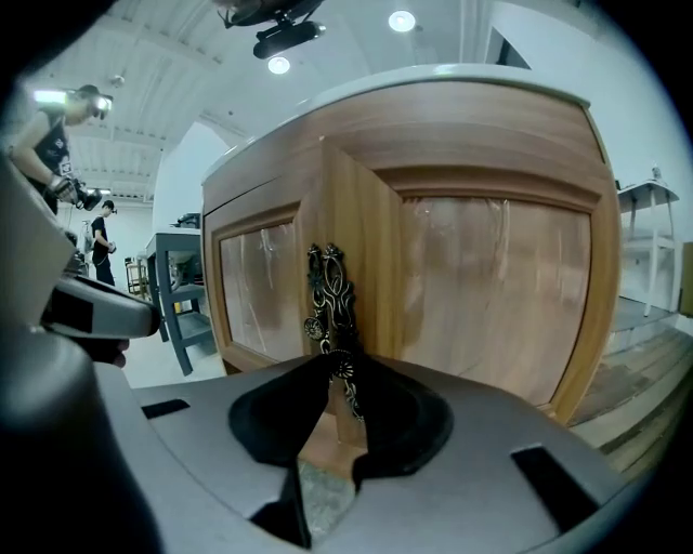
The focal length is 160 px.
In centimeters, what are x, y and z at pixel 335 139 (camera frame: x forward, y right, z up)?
(12.4, -0.8, 12.3)

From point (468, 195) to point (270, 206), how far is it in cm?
18.5

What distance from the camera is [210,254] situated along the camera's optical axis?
23.4 cm

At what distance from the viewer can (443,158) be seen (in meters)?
0.09

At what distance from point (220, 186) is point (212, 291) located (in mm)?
178

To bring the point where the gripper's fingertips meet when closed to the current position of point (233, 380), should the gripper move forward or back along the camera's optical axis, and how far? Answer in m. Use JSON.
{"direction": "back", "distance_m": 0.048}

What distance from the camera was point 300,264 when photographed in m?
0.16

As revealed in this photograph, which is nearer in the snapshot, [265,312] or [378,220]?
[378,220]

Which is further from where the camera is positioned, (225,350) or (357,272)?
(225,350)

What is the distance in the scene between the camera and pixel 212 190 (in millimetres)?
217

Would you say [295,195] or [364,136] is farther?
[295,195]

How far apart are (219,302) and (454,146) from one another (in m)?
0.37

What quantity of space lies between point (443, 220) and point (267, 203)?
17.2 centimetres

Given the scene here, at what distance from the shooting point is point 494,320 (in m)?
0.10

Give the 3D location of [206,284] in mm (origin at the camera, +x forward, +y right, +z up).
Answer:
(252, -257, -19)

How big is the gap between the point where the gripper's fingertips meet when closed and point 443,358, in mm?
88

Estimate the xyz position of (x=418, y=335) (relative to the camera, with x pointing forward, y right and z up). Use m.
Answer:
(0.115, 0.057, -0.048)

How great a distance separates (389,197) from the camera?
0.356 ft

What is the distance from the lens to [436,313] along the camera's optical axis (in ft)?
0.37

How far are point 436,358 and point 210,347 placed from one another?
134.3 cm

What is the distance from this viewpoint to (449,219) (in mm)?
106

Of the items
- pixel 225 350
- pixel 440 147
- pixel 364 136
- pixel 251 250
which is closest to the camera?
pixel 440 147

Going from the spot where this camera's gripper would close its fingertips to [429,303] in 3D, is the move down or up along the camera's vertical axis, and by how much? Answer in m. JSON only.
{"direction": "up", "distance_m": 0.031}

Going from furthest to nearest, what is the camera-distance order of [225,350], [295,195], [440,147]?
[225,350] > [295,195] > [440,147]

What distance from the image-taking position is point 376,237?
10.7cm

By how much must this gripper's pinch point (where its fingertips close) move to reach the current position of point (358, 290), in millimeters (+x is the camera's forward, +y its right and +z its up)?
(2, 17, 42)

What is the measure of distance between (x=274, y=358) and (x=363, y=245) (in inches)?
7.60
